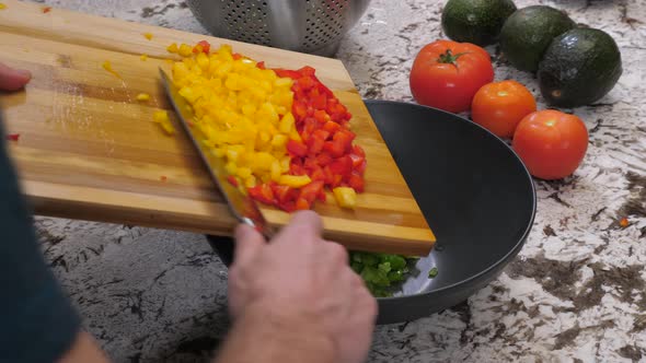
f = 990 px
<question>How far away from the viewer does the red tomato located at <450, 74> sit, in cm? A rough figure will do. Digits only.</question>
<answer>111</answer>
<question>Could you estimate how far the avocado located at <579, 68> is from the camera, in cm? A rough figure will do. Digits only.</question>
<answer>111</answer>
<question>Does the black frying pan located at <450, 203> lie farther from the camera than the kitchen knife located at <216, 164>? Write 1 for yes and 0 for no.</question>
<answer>1</answer>
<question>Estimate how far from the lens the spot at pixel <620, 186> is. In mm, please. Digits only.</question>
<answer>1049</answer>
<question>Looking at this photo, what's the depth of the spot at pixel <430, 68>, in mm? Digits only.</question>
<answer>1119</answer>
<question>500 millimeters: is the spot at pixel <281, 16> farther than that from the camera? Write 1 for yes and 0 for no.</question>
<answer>1</answer>
